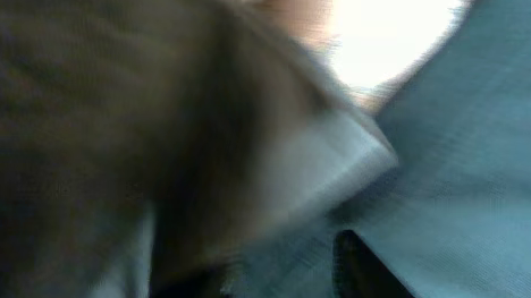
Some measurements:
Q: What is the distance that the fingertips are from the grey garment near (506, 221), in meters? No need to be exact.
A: About 0.07 meters from the grey garment near (506, 221).
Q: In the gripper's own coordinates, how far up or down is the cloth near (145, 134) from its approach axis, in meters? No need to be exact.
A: Move 0.03 meters up.
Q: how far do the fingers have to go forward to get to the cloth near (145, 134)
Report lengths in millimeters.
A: 10 millimeters ahead.
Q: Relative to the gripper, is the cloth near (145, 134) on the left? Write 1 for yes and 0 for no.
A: 1
